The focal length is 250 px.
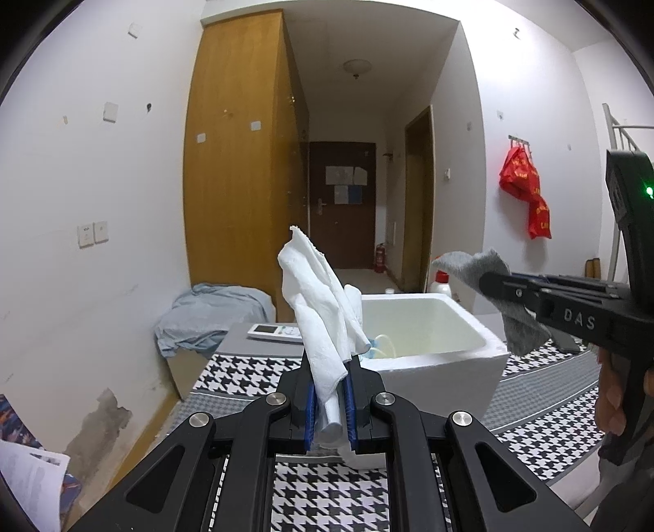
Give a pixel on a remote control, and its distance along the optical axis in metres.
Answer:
(274, 332), 0.548 metres

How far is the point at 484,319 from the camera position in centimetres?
60.9

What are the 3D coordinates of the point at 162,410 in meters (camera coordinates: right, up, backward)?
(-0.906, -0.680, -1.021)

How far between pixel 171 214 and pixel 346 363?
1516 millimetres

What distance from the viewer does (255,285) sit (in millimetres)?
1512

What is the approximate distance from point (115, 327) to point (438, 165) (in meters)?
2.44

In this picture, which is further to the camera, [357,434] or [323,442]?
[323,442]

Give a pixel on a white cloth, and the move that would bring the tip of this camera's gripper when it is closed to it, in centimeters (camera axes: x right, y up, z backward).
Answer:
(319, 303), offset (-0.4, 2.6, 0.7)

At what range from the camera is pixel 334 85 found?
93.52 inches

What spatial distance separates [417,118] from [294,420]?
2.79 meters

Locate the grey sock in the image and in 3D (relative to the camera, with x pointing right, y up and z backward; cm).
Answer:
(519, 327), at (14.6, -3.3, -15.0)

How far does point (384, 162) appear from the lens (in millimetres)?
3548

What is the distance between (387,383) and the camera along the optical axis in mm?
193

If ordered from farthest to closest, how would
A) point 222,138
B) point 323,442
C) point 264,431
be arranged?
point 222,138, point 323,442, point 264,431

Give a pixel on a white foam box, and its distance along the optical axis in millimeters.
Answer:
(445,356), 201 millimeters

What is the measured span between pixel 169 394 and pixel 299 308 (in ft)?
4.86

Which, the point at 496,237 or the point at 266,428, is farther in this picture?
the point at 496,237

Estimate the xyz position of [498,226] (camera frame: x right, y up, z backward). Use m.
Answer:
(1.052, 0.364, -1.270)

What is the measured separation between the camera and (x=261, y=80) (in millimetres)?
1108

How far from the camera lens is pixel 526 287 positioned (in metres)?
0.13

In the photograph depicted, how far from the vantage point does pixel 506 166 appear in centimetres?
109.9
